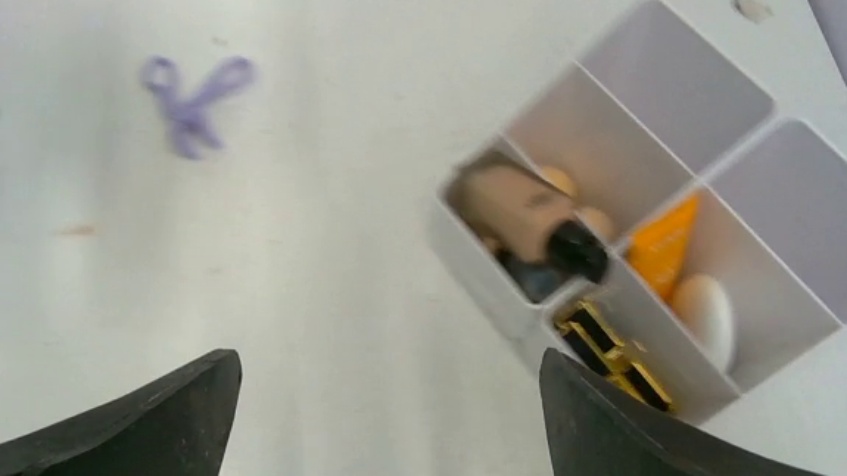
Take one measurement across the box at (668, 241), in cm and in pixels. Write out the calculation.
True span ≈ 19.1 cm
Edge pixels: (537, 96), (783, 367)
Span in the image = √((783 - 537)² + (367 - 96)²) = 366 px
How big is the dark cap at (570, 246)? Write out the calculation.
True span ≈ 3.2 cm
Edge pixels: (551, 234), (606, 269)
Span in the image = √((606 - 551)² + (269 - 234)²) = 65 px
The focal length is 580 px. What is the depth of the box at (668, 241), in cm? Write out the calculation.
Distance = focal length × true span / span in the image = 580 × 19.1 / 366 = 30.3 cm
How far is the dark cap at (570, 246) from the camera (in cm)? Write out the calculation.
Distance = focal length × true span / span in the image = 580 × 3.2 / 65 = 28.6 cm
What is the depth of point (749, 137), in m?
0.282
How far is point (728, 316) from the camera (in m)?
0.288
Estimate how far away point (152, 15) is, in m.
0.469
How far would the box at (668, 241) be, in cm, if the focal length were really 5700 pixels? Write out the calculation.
Distance = focal length × true span / span in the image = 5700 × 19.1 / 366 = 297.5 cm
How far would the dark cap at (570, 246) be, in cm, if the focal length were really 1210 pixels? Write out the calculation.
Distance = focal length × true span / span in the image = 1210 × 3.2 / 65 = 59.6 cm
